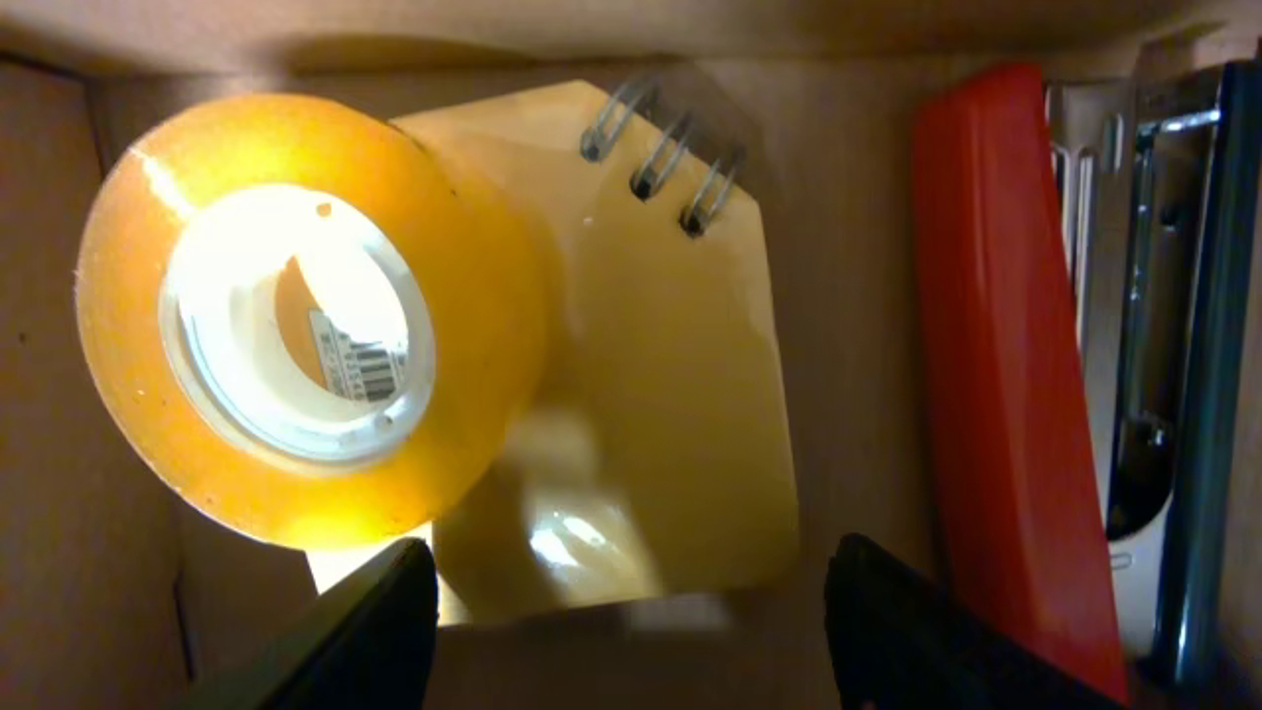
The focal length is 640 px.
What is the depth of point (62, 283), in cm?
9.4
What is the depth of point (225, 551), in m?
0.11
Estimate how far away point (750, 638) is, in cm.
11.6
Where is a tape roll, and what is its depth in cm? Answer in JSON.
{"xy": [312, 308], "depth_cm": 8.4}
